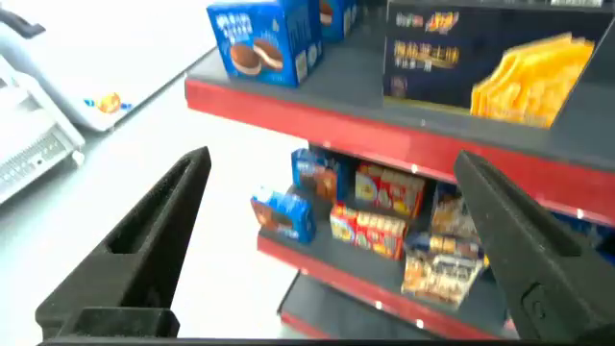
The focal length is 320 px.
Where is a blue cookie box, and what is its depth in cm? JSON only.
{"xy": [279, 20], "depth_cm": 31.8}
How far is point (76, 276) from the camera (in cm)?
7.5
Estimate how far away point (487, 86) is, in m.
0.275
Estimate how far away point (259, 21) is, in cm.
32.9
